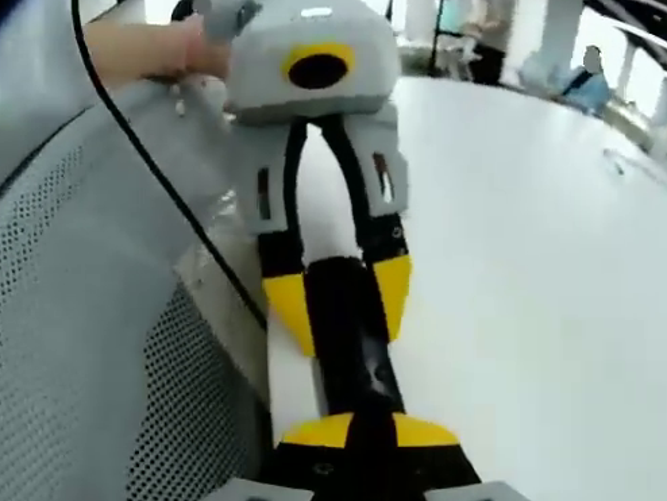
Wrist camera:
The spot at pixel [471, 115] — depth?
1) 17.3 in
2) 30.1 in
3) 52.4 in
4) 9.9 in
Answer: 1)
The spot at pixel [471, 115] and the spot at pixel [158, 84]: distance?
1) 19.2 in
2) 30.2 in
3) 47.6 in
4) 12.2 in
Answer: 1)
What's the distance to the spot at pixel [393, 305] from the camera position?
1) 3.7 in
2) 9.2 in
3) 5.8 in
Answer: 3)
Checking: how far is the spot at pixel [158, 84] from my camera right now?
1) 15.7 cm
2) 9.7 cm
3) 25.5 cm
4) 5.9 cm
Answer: 1)
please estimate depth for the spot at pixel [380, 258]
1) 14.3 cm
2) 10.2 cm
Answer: 1)
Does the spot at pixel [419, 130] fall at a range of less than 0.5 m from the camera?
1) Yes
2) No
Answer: 1)
